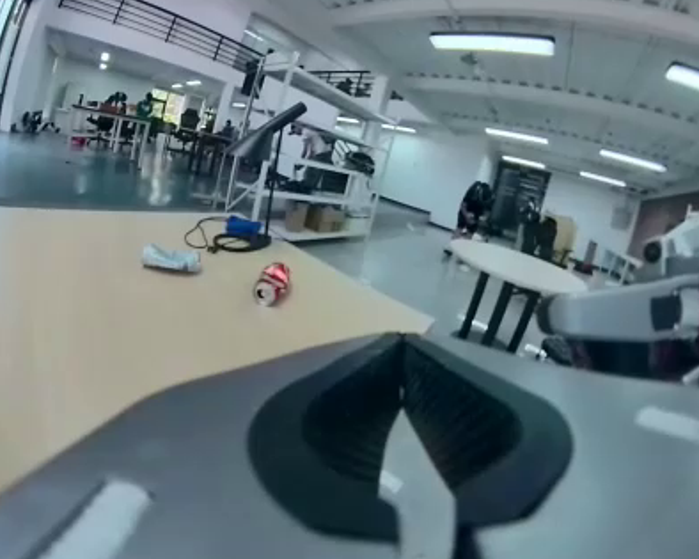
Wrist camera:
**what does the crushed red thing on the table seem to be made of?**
it looks like it's made of thin metal, probably aluminium.

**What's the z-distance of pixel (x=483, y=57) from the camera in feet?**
About 6.7 feet from the camera.

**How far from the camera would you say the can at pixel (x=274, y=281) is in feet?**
It's about 2.0 feet away.

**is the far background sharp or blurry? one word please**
blurry

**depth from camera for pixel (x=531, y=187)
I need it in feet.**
Approximately 14.4 feet.

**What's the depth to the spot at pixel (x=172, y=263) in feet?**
2.0 feet from the camera.

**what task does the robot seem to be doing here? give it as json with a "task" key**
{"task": "picking up or clearing crushed items from a table"}

